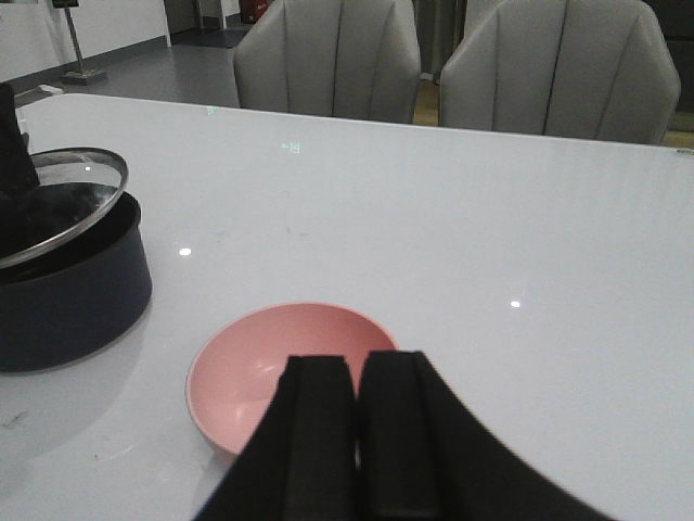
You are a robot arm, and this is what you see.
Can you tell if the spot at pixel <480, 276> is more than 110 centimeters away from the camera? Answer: no
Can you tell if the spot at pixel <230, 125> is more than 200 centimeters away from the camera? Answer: no
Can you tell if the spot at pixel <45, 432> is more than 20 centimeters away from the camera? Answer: yes
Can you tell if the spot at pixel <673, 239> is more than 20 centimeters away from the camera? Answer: yes
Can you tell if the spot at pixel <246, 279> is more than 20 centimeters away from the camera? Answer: yes
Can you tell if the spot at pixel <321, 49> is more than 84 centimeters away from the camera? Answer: yes
